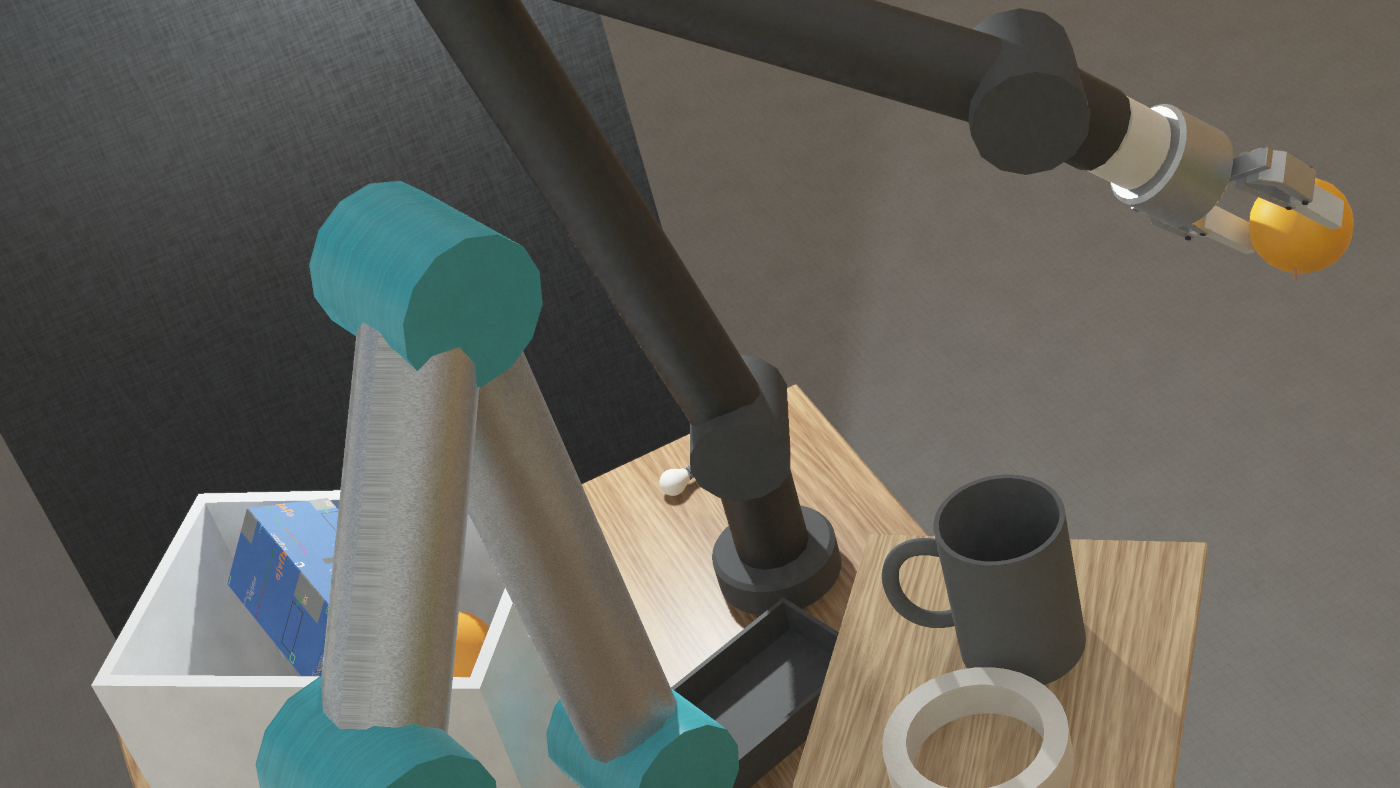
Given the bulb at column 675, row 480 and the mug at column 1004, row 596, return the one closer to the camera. mug
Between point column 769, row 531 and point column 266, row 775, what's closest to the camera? point column 266, row 775
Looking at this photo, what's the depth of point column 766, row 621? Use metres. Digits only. 1.71
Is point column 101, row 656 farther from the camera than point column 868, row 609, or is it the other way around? point column 101, row 656
